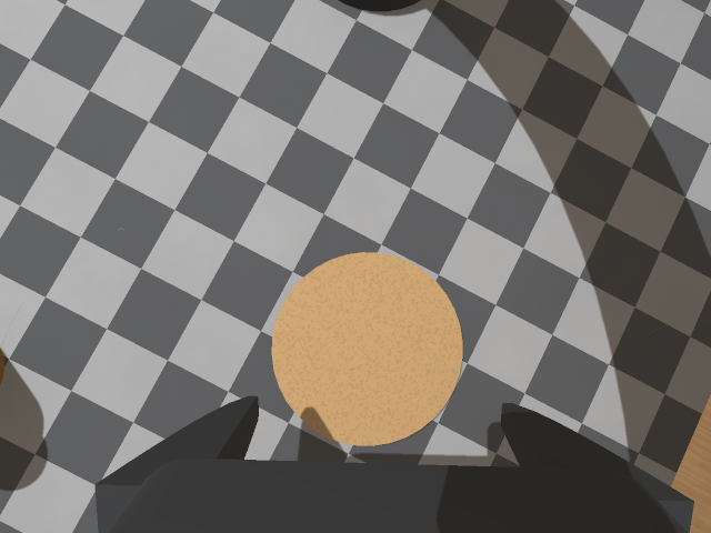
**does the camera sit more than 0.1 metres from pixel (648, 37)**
yep

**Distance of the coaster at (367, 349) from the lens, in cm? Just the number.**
23.2

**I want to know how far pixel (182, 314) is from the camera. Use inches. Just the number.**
9.1

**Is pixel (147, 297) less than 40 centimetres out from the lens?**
yep

